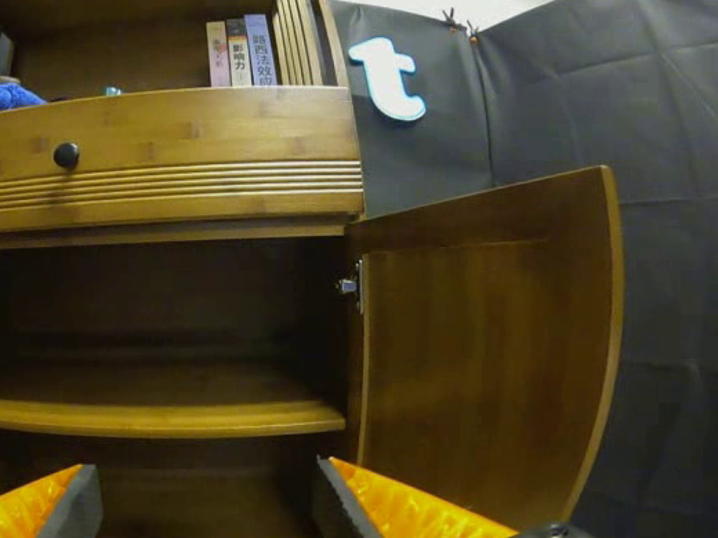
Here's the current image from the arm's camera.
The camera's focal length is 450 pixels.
- the shoe cabinet located at (126, 315) camera range (centimeters): 73.1
- the surface at (314, 64) z-depth (centimeters): 54.5
- distance camera to the surface at (148, 124) (centimeters): 37.3
- larger camera distance the surface at (60, 293) or the surface at (344, 393): surface at (60, 293)
- depth at the surface at (287, 124) (centimeters): 41.7
- the surface at (109, 302) depth (centimeters): 72.0
- distance camera to the surface at (25, 91) (centimeters): 36.7
